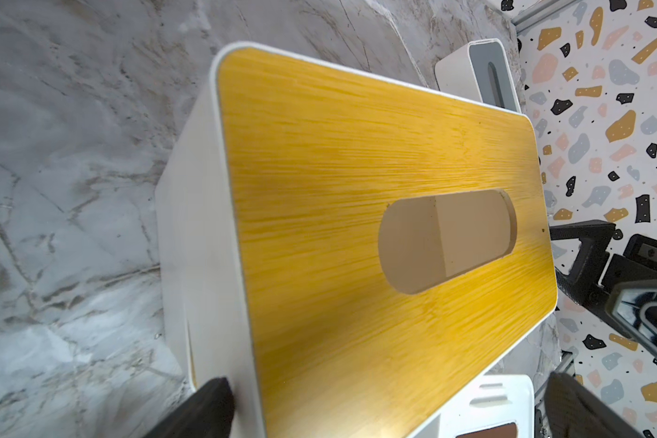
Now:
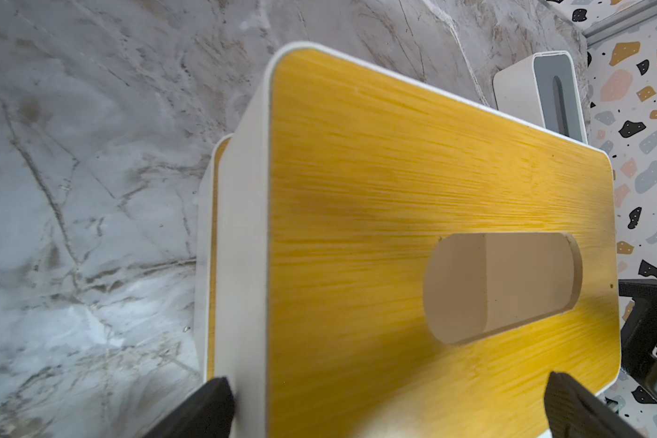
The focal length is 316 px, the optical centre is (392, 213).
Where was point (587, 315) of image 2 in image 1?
[524, 257]
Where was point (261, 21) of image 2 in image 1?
[200, 22]
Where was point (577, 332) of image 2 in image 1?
[517, 272]
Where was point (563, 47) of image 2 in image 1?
[495, 35]
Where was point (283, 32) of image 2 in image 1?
[225, 32]
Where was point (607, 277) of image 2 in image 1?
[539, 223]
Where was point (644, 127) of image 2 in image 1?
[571, 104]
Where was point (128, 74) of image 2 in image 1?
[63, 83]
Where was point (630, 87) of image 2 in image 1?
[556, 68]
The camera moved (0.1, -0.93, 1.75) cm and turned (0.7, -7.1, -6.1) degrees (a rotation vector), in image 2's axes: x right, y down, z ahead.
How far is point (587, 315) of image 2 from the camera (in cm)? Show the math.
Match in image 1: (524, 257)
Lens distortion: small, but non-square pixels can throw off triangulation
Estimated depth ≈ 16.2 cm
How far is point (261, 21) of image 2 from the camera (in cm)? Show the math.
Match in image 1: (200, 22)
Lens distortion: small, but non-square pixels can throw off triangulation
Estimated depth ≈ 25.8 cm
